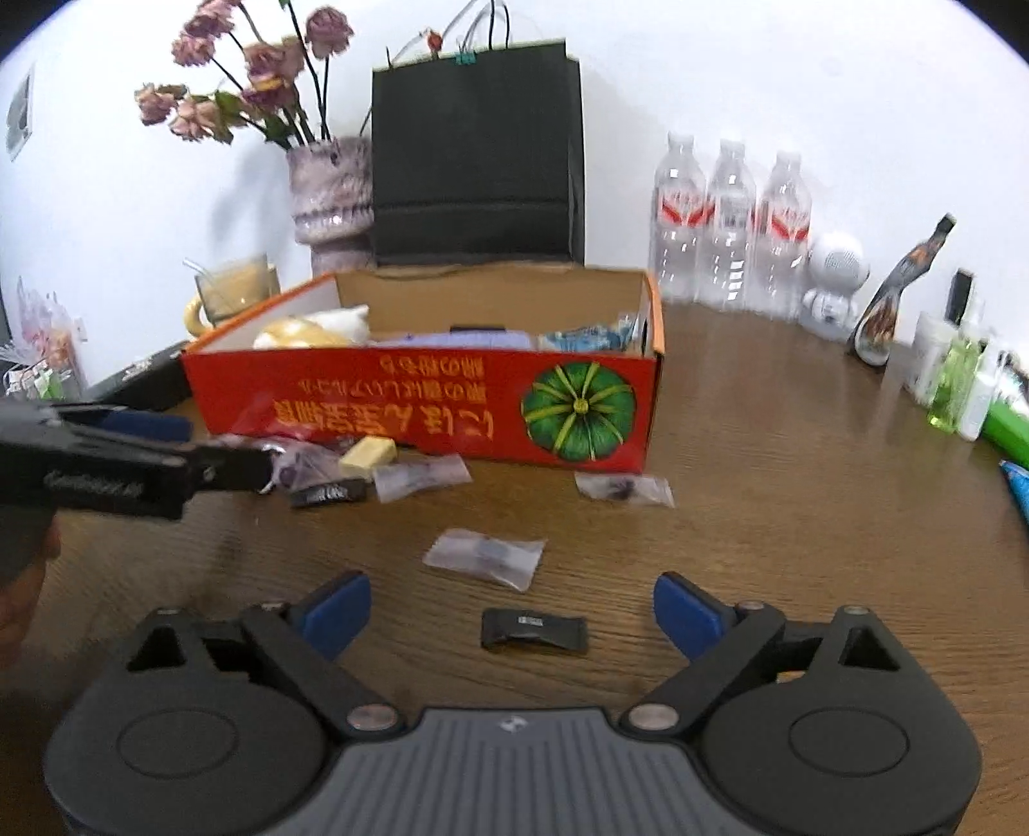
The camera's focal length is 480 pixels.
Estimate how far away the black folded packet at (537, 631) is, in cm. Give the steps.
Actual span ≈ 4.1 cm
Edges: (481, 627), (588, 635)
Span in pixels = sqrt((588 - 481)^2 + (635 - 627)^2) = 107 px
Distance = focal length * actual span / span in pixels = 480 * 4.1 / 107 = 18.4 cm
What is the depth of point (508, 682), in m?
0.160
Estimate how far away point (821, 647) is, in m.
0.068
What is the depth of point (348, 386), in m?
0.263
